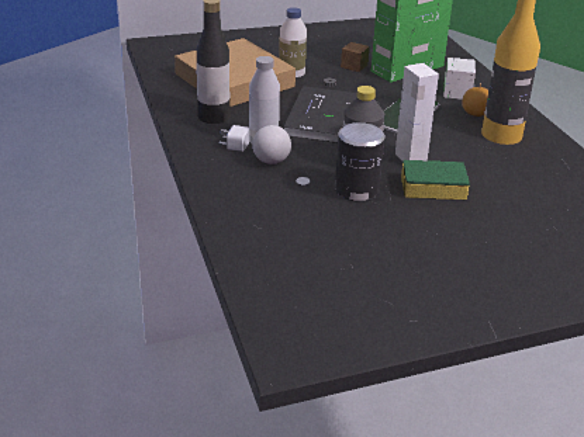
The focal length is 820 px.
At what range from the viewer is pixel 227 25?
6.295 ft

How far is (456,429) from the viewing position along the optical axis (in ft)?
7.141

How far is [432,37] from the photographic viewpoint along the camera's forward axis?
1.715 metres

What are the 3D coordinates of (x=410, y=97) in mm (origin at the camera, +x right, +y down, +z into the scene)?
(199, -204, 1372)

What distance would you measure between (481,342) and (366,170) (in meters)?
0.349

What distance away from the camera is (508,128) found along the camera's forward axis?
1488mm

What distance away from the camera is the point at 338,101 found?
1.587m

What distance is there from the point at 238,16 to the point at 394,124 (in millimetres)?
575

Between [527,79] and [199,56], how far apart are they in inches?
23.07

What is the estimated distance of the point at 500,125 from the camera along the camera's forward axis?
1.489 m

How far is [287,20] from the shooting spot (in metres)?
1.658

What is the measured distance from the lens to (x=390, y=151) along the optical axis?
1474 mm

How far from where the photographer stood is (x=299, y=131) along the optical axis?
1498mm

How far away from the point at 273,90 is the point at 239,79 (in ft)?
0.674

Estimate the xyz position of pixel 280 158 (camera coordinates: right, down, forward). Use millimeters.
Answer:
(-19, -103, 1397)

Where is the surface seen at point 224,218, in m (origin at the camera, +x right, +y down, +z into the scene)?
(-0.105, -0.001, 1.289)
